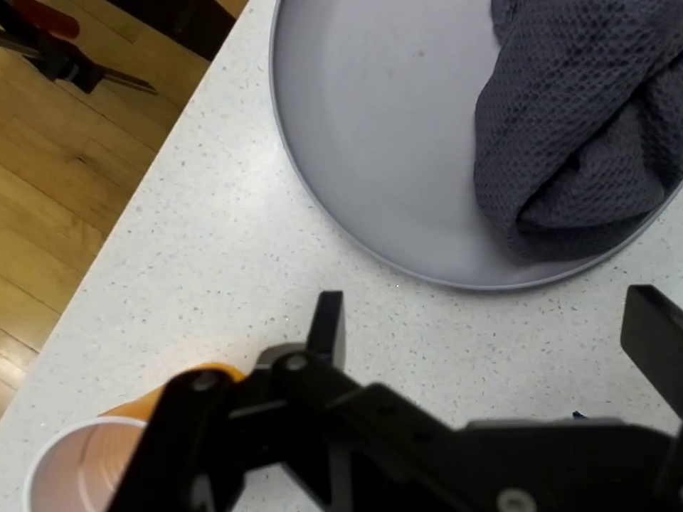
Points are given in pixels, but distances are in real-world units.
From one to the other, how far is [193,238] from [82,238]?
3.538ft

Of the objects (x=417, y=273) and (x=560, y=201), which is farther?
(x=417, y=273)

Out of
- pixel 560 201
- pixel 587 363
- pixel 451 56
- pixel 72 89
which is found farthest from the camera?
pixel 72 89

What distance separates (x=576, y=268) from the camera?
30.7cm

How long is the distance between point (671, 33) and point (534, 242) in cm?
12.4

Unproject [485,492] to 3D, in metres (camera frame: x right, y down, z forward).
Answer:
(0.020, 0.032, 0.070)

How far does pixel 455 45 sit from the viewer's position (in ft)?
1.01

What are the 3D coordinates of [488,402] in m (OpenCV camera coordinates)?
(0.099, 0.098, 0.343)

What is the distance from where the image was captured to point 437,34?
1.015ft

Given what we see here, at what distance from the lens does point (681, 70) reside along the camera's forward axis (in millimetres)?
270

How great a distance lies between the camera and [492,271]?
320 mm

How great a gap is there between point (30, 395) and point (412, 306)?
27.3 cm

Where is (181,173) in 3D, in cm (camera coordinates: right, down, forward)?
(-10.3, -5.4, 34.6)

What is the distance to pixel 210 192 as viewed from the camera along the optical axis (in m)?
0.35

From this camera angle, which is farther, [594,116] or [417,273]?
[417,273]

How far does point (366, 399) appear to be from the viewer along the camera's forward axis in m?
0.10

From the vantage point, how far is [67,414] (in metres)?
0.38

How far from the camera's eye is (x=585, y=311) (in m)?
0.33

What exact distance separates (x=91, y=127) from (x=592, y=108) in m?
1.25

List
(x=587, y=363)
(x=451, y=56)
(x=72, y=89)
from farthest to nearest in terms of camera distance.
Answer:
(x=72, y=89) > (x=587, y=363) > (x=451, y=56)

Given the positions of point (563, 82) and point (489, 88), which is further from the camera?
point (489, 88)

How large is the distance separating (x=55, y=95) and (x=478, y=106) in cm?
123.3

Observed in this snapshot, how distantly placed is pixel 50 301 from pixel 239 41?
1.22 meters
